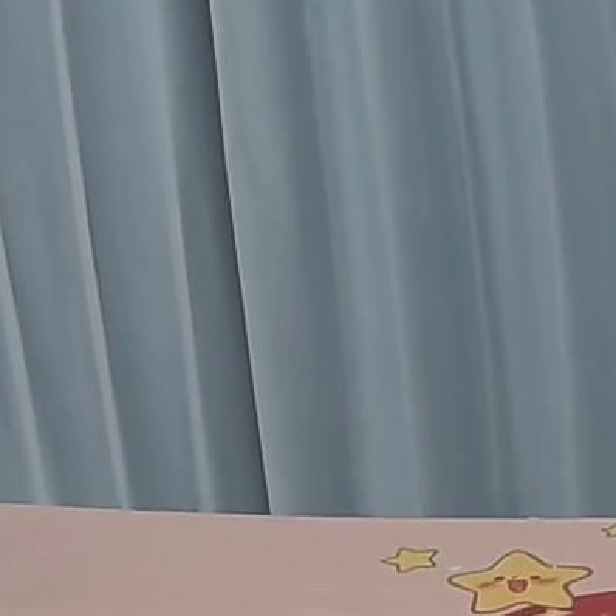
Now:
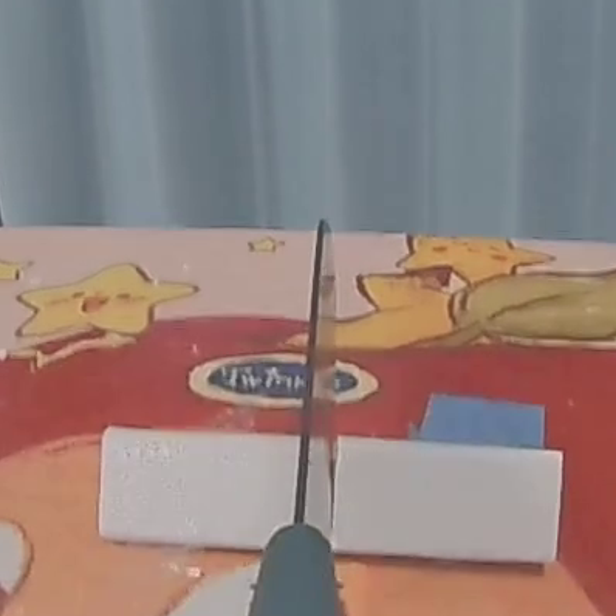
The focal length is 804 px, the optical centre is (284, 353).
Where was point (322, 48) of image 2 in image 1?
[558, 338]
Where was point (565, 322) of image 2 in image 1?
out of view
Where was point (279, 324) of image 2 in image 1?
out of view
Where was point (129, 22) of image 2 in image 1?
[386, 319]
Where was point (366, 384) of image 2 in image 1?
out of view
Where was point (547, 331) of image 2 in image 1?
out of view
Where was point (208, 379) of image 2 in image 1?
out of view
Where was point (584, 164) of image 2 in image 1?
out of view
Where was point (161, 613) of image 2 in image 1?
out of view
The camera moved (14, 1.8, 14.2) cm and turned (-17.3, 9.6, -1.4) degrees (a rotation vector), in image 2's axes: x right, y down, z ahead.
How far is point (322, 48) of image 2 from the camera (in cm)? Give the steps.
Match in image 1: (558, 338)
Lens distortion: too large to triangulate
Estimated depth: about 83.2 cm
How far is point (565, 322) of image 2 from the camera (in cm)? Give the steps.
Match in image 1: out of view, so can't triangulate
Estimated depth: about 30.6 cm
